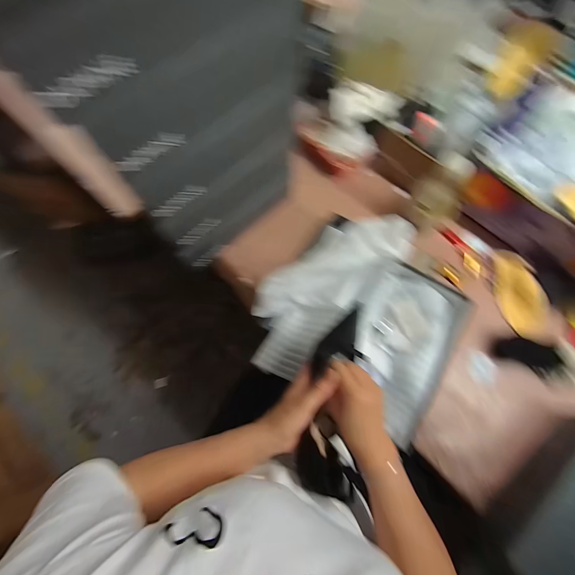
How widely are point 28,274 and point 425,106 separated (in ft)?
5.375

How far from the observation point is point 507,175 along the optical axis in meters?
0.529

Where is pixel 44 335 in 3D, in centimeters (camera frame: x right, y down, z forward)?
(-103.7, 20.6, 120.8)

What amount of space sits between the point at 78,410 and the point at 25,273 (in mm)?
665

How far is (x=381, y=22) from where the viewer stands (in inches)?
21.95

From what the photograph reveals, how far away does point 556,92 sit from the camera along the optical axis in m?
0.596

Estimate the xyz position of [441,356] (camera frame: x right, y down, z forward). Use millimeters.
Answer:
(273, 123, 502)

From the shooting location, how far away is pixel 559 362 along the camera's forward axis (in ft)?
1.827

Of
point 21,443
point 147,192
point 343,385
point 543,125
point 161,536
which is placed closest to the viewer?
point 161,536

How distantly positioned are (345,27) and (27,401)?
1.626 m

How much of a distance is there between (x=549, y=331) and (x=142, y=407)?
1347 millimetres

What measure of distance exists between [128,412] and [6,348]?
0.570 m

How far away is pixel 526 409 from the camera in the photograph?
534 millimetres

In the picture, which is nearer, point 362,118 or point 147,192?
point 147,192

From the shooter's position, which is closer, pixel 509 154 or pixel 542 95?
pixel 509 154

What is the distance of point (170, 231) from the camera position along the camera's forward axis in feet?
1.555

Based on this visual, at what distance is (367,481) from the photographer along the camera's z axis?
0.358 metres

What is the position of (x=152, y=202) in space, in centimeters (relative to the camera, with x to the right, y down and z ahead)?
(-21.6, -13.6, 45.2)

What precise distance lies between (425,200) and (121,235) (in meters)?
1.260

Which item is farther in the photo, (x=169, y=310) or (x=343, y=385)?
(x=169, y=310)

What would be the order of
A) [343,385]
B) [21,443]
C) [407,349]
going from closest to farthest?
[343,385], [407,349], [21,443]

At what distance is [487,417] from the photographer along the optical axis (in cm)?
53.6

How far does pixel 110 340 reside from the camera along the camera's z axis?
1235 millimetres
